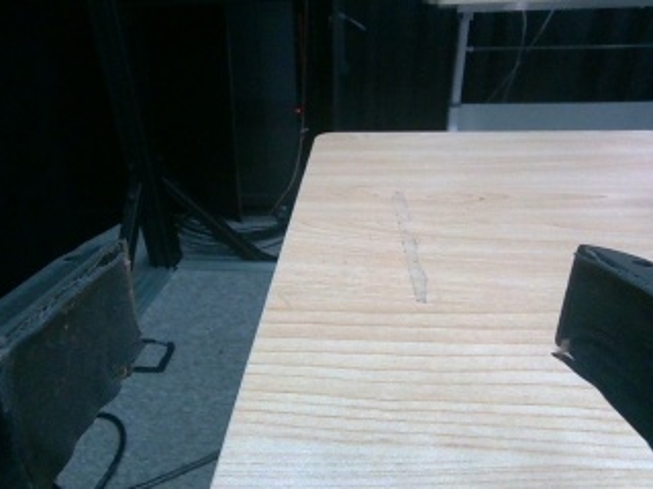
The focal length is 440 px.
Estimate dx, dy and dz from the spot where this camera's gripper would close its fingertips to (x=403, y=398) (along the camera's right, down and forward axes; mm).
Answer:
(25, 52, 57)

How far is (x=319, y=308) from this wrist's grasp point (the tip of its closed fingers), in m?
0.108

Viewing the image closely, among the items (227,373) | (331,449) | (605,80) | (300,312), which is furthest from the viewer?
(605,80)

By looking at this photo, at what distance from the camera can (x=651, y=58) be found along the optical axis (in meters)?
1.165

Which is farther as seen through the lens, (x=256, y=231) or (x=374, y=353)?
(x=256, y=231)

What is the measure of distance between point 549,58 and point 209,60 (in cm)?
86.9

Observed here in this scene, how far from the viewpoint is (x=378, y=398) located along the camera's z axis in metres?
0.171

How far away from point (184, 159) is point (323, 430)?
1152mm

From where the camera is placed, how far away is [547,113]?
1.179 m

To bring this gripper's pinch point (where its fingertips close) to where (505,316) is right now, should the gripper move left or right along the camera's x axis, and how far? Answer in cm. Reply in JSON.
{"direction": "right", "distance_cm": 8.0}

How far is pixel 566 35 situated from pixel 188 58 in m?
0.947

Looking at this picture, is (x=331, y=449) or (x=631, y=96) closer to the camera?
(x=331, y=449)

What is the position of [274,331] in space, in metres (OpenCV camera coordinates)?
(-0.025, 0.040, 0.206)

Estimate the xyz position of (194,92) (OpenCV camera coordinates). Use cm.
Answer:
(-33.8, -38.9, 111.7)

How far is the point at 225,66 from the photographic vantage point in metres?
1.092

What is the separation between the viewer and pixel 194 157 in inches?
47.19

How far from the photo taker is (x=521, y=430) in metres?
0.159

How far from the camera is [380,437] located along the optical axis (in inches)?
6.16

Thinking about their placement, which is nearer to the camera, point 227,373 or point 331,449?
point 331,449

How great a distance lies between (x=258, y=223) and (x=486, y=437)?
1.187 m

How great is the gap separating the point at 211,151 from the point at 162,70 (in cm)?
23.3

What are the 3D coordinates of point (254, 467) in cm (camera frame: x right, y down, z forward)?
(-2.4, 7.4, 14.6)

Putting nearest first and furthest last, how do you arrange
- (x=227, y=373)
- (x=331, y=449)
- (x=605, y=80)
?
(x=331, y=449) < (x=227, y=373) < (x=605, y=80)

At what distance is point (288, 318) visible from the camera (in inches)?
8.40

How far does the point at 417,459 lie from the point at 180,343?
0.887 metres

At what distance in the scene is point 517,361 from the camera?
0.188 m

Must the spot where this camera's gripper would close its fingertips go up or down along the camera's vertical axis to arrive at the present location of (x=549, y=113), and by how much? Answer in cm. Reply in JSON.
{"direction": "up", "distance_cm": 35.2}
